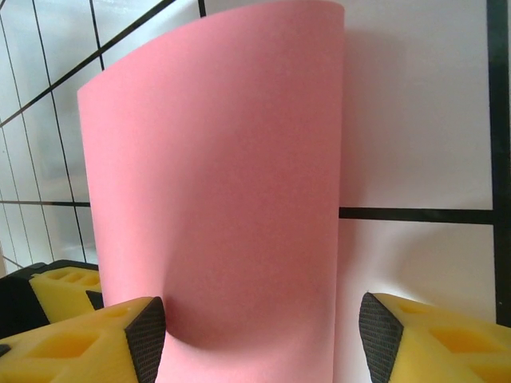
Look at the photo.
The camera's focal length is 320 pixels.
Q: side-to-side offset of the pink sheet at (x=211, y=127) from fingertips
A: About 0.5 inches to the left, I think.
Q: How far does the hand need to go straight ahead to be even with the pink sheet at (x=211, y=127)?
A: The pink sheet at (x=211, y=127): 0.5 inches.
